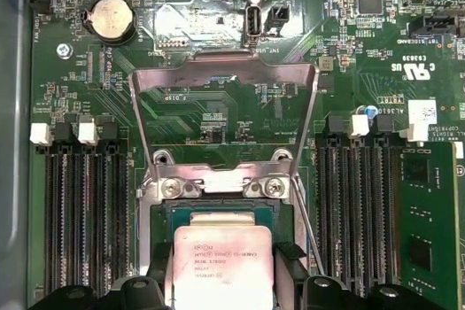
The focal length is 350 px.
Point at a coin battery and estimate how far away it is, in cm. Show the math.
Location: (109, 20)
Edges: (94, 3), (130, 38)
Size in pixels = √((130 - 94)² + (38 - 3)²) = 50 px
Actual size ≈ 2.3 cm
Distance = focal length · actual size / size in pixels = 350 · 2.3 / 50 = 16.1 cm
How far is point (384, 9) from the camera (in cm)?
16.7
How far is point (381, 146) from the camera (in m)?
0.156
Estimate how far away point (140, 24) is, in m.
0.168
